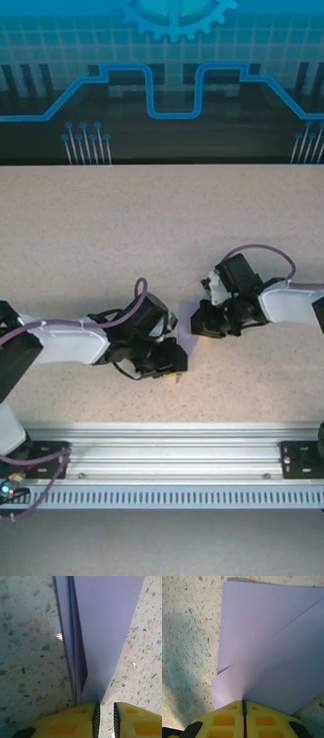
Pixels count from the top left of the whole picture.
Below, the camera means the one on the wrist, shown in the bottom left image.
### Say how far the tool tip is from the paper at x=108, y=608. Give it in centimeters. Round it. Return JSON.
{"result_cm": 5}

